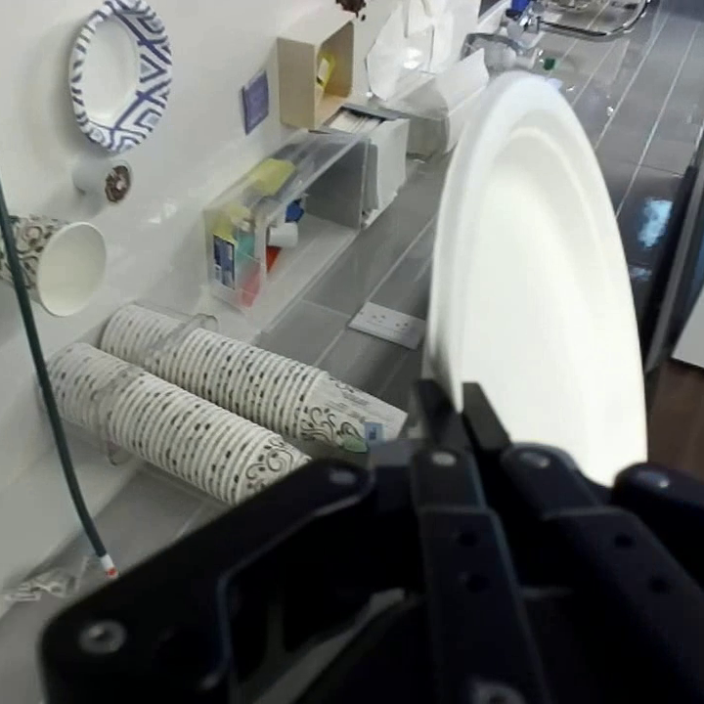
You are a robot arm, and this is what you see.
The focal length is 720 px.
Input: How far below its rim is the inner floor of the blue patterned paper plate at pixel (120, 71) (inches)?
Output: 0.9 inches.
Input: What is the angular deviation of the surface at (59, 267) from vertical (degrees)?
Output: 87 deg.
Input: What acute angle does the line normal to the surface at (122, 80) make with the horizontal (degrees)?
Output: 89 deg.
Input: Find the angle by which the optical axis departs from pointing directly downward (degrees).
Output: 75 deg.
